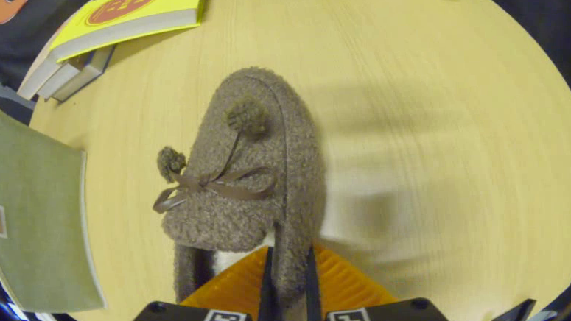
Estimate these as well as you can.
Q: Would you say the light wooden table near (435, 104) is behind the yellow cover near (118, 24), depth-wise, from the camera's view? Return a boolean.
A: False
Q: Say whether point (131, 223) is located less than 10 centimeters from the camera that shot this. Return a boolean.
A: False
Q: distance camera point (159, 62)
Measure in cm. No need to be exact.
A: It's about 29 centimeters away.
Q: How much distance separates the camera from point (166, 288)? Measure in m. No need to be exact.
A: It's about 0.18 meters away.
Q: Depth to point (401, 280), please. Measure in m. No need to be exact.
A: Depth: 0.14 meters.
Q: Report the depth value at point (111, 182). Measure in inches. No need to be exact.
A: Close to 9 inches.
